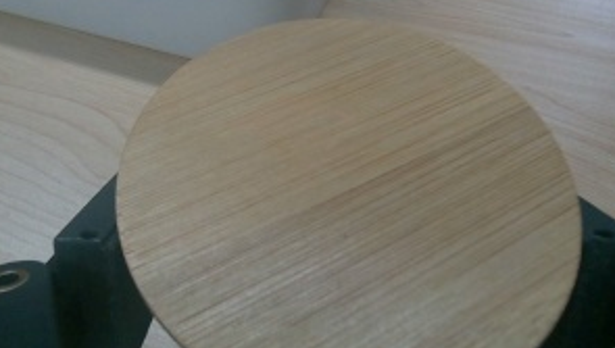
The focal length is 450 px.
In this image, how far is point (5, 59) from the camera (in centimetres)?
25.3

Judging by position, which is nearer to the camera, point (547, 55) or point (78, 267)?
point (78, 267)

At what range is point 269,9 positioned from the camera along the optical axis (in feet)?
0.708

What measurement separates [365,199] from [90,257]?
0.147ft

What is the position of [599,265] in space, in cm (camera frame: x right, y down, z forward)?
(4.8, 1.5, 7.7)

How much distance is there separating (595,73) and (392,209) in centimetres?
26.3

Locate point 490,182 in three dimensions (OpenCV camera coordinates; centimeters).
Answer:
(2.6, 0.1, 6.6)

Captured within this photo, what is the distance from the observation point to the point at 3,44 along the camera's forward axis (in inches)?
10.20

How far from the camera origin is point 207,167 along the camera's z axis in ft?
0.213

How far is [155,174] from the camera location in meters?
0.065

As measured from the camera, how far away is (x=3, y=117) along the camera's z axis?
229 mm

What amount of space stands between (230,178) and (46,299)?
0.032 m

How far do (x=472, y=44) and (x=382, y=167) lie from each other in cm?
24.2

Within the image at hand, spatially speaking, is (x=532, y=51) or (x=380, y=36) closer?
(x=380, y=36)

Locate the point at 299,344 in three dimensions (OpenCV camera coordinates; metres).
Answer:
(-0.001, 0.020, 0.053)

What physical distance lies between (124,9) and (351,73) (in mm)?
206

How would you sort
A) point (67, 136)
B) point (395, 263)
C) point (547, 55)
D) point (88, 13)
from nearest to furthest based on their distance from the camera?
1. point (395, 263)
2. point (67, 136)
3. point (88, 13)
4. point (547, 55)

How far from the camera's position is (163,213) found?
0.202 ft

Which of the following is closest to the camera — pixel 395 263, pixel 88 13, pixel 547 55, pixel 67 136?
pixel 395 263

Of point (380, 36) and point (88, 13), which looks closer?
point (380, 36)

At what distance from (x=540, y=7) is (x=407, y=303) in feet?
1.009

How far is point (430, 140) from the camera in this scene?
0.069 metres

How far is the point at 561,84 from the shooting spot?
26.1 centimetres
